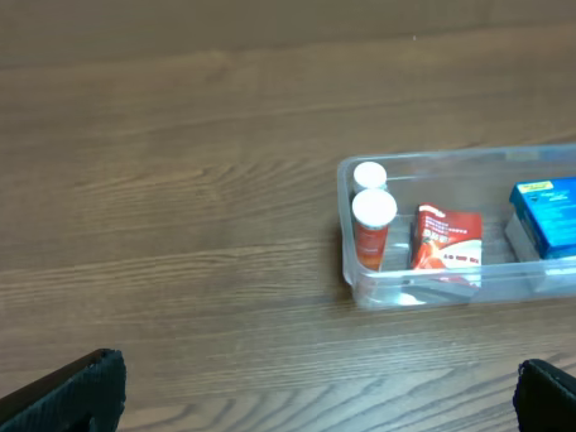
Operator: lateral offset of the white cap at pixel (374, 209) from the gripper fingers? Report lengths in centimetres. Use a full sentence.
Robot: The lateral move that lines the hand up with the white cap at pixel (374, 209) is 4.4 centimetres right.
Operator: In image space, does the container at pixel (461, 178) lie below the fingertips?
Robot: No.
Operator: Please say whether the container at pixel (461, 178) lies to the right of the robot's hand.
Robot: yes
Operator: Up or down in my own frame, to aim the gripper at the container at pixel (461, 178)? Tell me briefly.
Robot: It's down in the gripper's frame.
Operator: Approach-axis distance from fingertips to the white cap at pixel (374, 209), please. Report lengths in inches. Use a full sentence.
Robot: Along the gripper's pointing direction, the white cap at pixel (374, 209) lies ahead of the fingertips by 8.8 inches.
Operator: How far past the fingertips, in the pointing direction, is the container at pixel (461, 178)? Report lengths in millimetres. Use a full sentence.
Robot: The along-axis distance from the fingertips to the container at pixel (461, 178) works out to 344 millimetres.
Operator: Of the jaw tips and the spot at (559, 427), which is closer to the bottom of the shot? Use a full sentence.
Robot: The spot at (559, 427) is closer to the bottom edge than the jaw tips.
